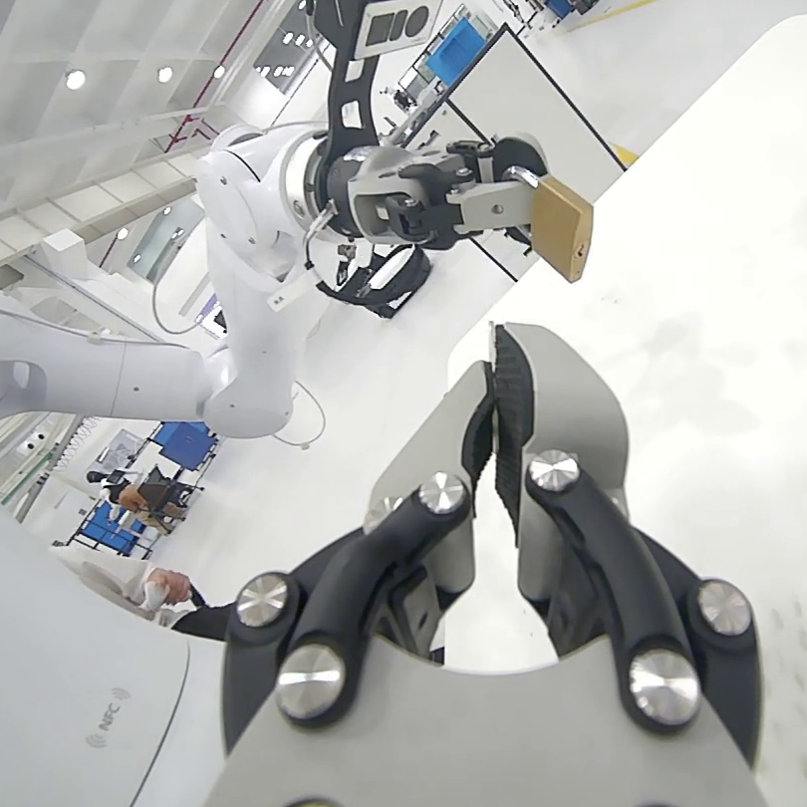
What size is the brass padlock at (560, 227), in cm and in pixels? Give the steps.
Actual size ~ 4.2 cm
Endpoints: (556, 270), (565, 185)
Size in pixels = sqrt((565 - 556)**2 + (270 - 185)**2) = 85 px
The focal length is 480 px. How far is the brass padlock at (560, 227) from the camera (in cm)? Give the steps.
Distance from the camera = focal length * actual size / size in pixels = 480 * 4.2 / 85 = 23.7 cm
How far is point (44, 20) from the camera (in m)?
3.619
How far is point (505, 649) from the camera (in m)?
0.315
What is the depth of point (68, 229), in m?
4.900
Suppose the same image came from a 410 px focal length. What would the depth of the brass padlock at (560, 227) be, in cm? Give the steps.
Distance from the camera = focal length * actual size / size in pixels = 410 * 4.2 / 85 = 20.3 cm
